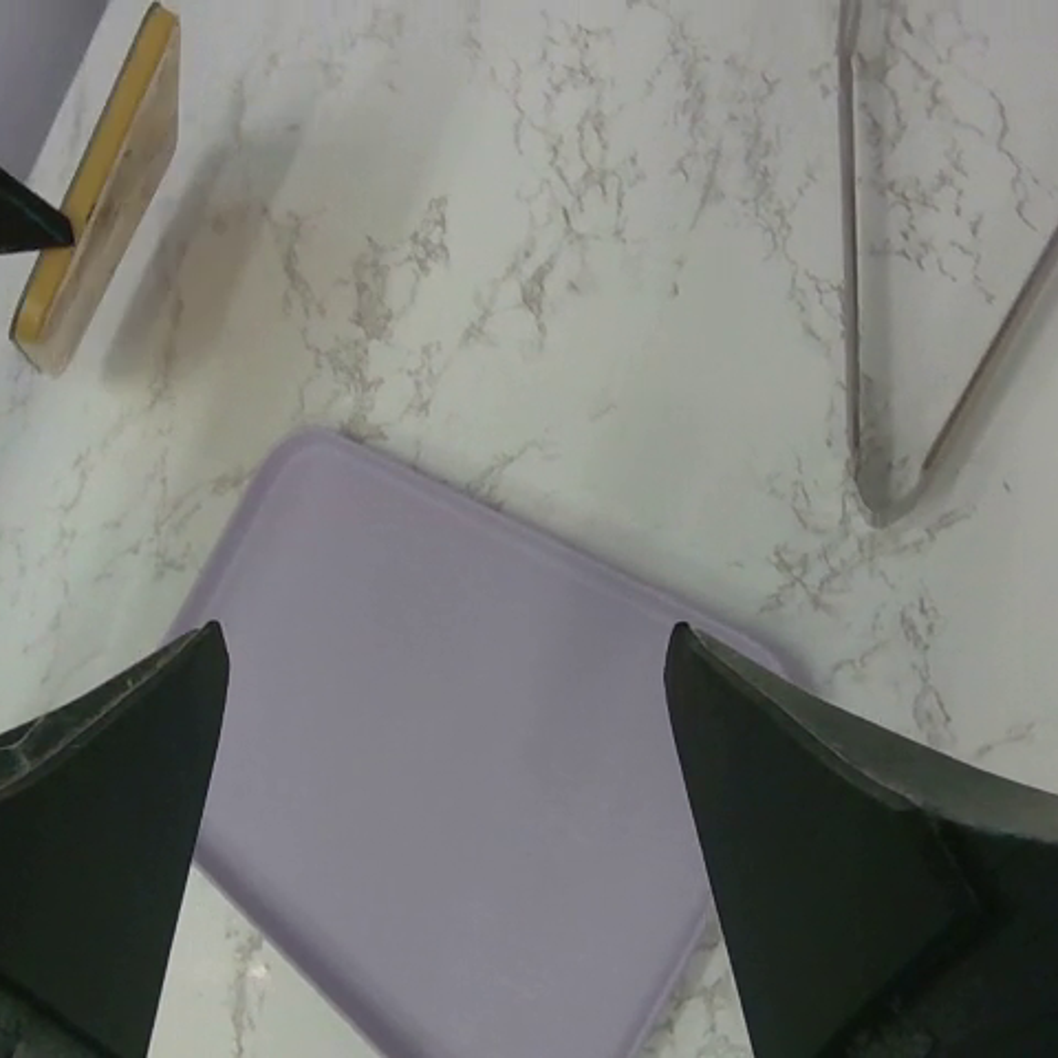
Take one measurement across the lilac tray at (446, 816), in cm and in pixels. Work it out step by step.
True size ≈ 22.4 cm
Opposite edges: (330, 1000), (554, 540)
Apparent size = √((554 - 330)² + (1000 - 540)²) = 512 px
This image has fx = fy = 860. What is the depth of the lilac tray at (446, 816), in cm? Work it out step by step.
Distance = focal length · true size / apparent size = 860 · 22.4 / 512 = 37.6 cm
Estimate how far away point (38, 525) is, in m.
0.575
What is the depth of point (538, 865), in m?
0.350
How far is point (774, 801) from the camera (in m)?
0.102
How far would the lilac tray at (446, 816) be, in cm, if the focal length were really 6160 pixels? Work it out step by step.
Distance = focal length · true size / apparent size = 6160 · 22.4 / 512 = 269.5 cm
